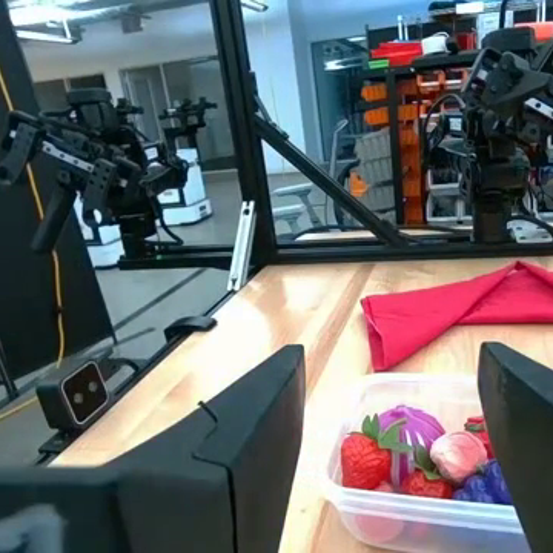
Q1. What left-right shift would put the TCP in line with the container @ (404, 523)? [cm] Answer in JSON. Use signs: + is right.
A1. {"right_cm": 2.2}

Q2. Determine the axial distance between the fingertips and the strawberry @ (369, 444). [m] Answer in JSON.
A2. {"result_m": 0.145}

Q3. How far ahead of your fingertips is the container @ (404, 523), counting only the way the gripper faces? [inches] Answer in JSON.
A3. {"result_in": 4.1}

